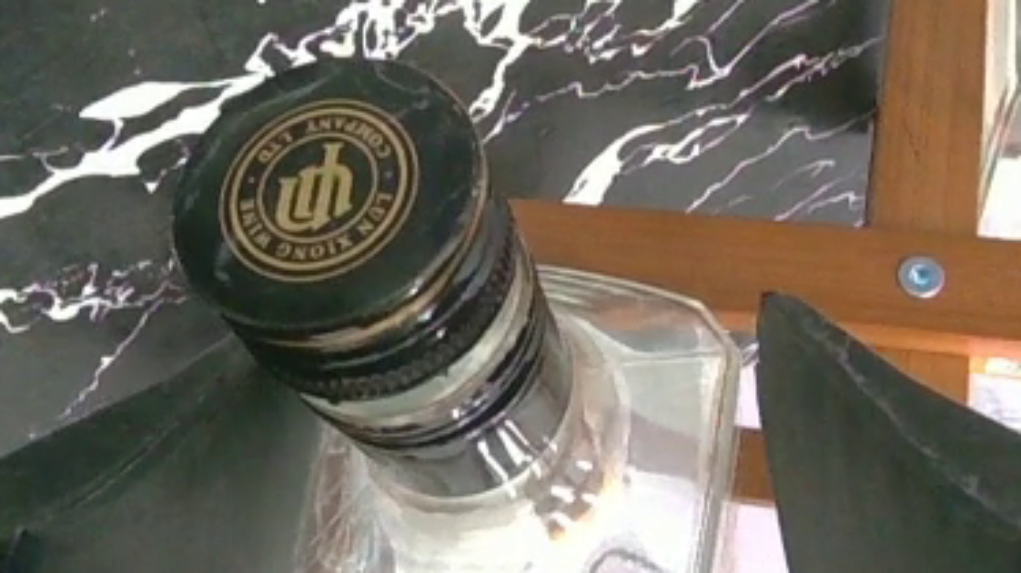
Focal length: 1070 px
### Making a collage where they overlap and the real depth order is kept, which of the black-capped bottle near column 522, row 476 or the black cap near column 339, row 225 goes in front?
the black cap

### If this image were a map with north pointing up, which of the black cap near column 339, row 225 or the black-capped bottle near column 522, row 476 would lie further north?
the black cap

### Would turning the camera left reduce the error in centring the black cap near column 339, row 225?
yes

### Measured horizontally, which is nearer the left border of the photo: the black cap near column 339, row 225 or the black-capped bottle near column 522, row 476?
the black cap

